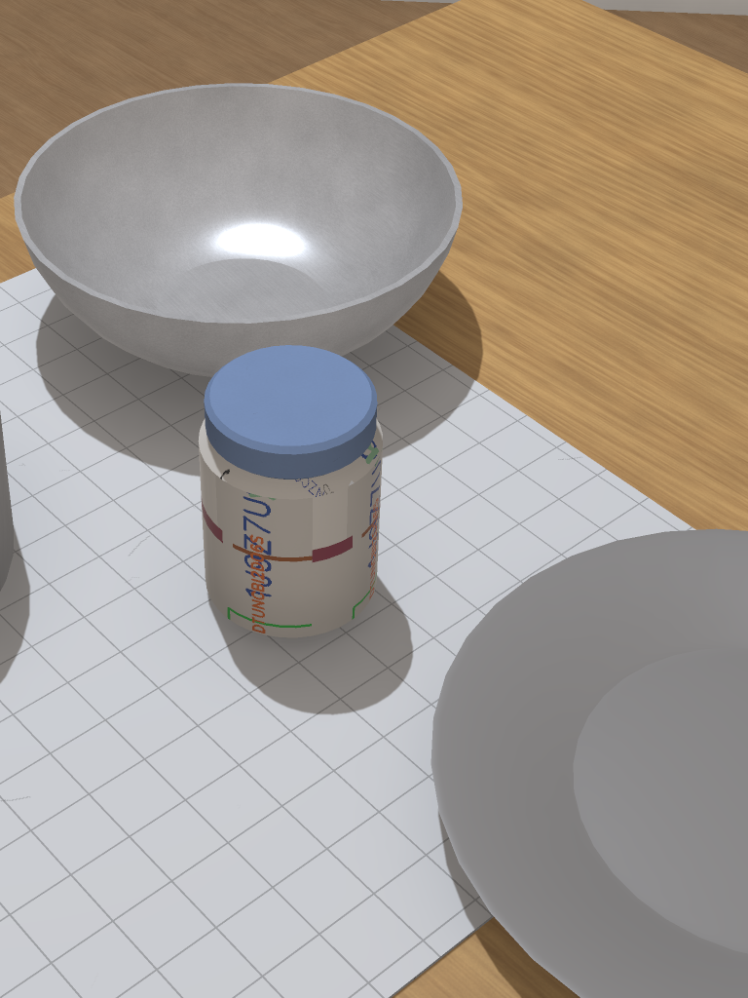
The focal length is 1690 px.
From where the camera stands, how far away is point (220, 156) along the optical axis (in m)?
0.823

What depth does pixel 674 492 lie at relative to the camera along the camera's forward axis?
27.74 inches

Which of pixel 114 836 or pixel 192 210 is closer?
pixel 114 836

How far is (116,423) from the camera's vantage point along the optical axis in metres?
0.724

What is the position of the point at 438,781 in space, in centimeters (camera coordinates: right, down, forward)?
(2.2, 9.4, 56.3)

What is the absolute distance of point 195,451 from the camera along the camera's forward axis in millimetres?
712

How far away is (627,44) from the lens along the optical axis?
39.49 inches

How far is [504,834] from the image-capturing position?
1.814 feet

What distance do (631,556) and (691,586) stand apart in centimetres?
2.5

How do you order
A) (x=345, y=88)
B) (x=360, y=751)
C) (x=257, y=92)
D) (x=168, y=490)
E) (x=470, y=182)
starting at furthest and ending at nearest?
(x=345, y=88) > (x=470, y=182) > (x=257, y=92) > (x=168, y=490) > (x=360, y=751)

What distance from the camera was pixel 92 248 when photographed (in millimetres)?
784

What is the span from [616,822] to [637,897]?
30 millimetres

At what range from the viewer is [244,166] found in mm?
825

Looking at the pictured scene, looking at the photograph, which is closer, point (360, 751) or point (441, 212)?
point (360, 751)

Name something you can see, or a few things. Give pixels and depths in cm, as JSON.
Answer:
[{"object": "bowl", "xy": [238, 221], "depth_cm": 82.3}]

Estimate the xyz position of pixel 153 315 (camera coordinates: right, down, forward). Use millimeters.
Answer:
(-88, -73, 673)

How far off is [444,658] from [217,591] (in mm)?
88

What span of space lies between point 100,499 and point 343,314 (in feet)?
0.407
